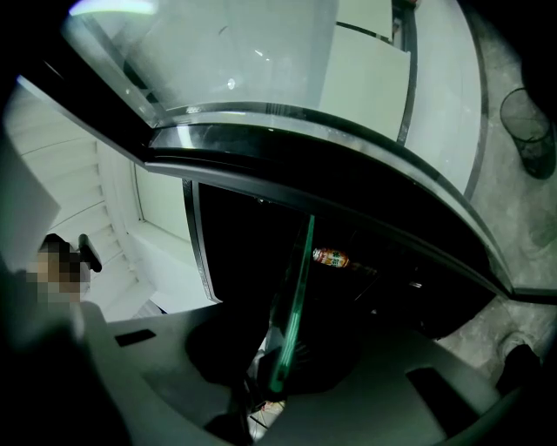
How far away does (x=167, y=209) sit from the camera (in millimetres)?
843

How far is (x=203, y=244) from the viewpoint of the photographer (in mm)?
188

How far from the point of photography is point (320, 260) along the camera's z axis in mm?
386

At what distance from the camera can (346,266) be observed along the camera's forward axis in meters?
0.391

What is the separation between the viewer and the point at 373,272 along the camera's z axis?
1.265ft

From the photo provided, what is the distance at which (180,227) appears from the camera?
35.51 inches

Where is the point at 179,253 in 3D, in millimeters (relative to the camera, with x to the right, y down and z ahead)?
(-785, 229, 875)

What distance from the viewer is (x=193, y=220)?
0.167 m

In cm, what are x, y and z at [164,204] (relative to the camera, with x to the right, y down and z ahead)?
(-89.2, -16.0, 82.5)

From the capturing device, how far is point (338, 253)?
0.387 m

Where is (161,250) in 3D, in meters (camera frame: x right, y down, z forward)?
(-0.973, 0.211, 0.856)

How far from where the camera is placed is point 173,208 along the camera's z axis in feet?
2.695
